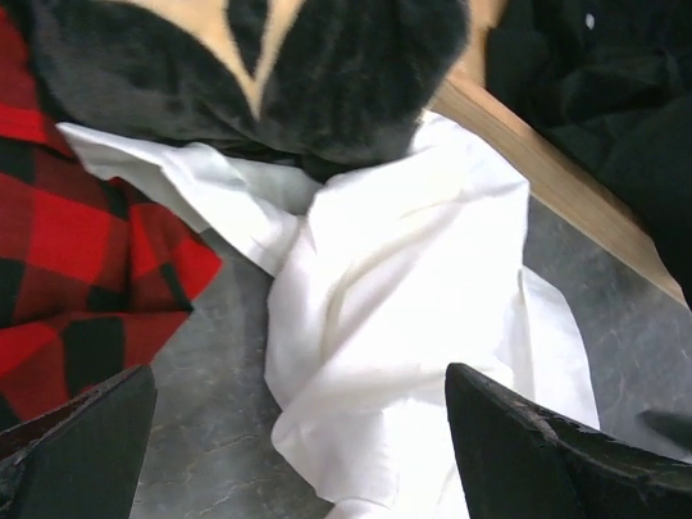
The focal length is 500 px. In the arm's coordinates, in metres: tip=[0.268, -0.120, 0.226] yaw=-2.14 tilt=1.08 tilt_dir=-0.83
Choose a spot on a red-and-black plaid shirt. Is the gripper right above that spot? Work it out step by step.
Red-and-black plaid shirt: at (39, 278)
Where the gripper would land: (164, 375)
Offset right in the picture: about -0.075 m
Offset up in the picture: about 0.043 m
Picture right, in the arm's axes = (cos(yaw), sin(yaw)) = (cos(-2.14), sin(-2.14)) = (-0.539, -0.842)
Picture up, in the arm's axes = (-sin(yaw), cos(yaw)) = (0.842, -0.539)
Move = offset right * picture right + offset up * picture up = -0.075 * (-0.539, -0.842) + 0.043 * (0.842, -0.539) = (0.077, 0.040) m
Goal = tip + move = (0.268, -0.120) + (0.077, 0.040) = (0.345, -0.080) m
Length of the move = sqrt(0.077^2 + 0.040^2) = 0.087 m
Lined up (within 0.02 m)? 0.087 >= 0.02, so no
